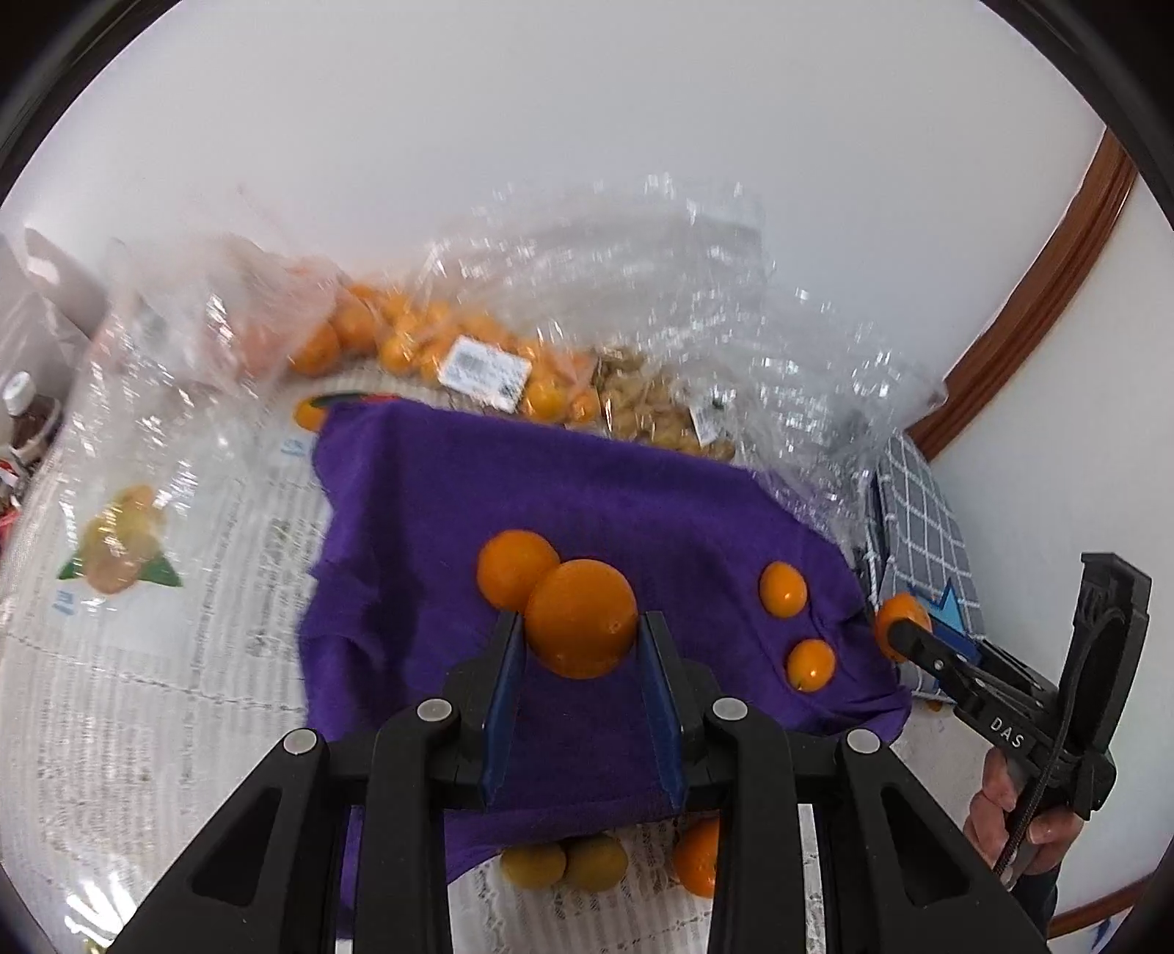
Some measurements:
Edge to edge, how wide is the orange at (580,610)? 30 millimetres
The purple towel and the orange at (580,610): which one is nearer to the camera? the orange
